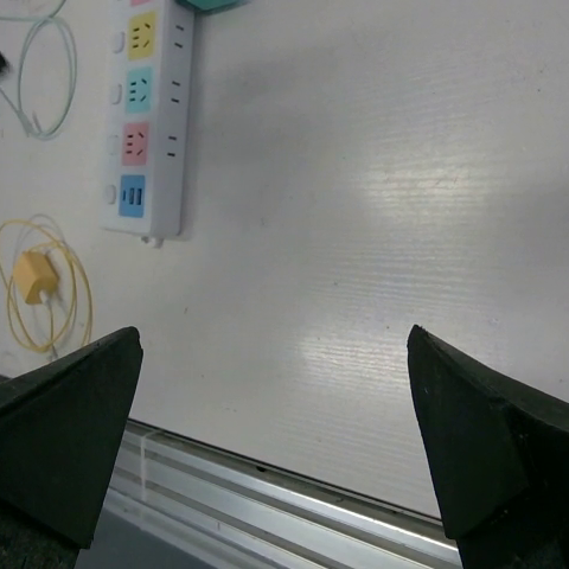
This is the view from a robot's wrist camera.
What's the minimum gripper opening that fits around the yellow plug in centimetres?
4.5 cm.
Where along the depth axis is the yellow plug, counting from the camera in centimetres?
49.7 cm.
